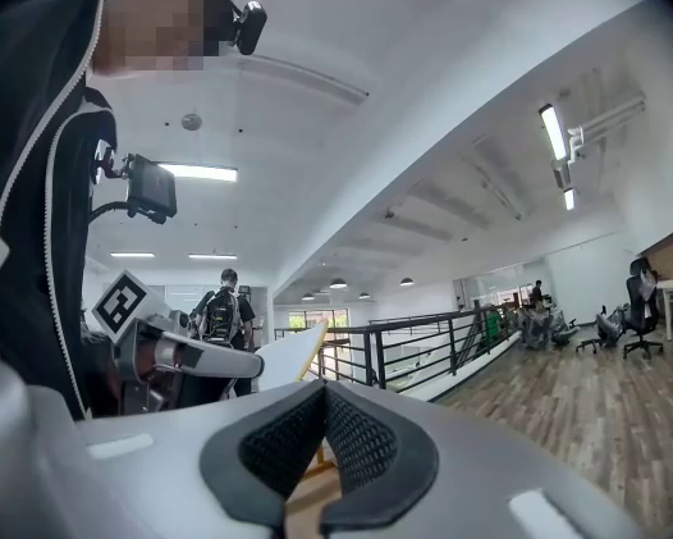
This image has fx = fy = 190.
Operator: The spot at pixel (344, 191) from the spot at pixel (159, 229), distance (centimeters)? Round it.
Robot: 509 cm
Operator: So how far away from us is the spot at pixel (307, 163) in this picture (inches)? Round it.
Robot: 116 in
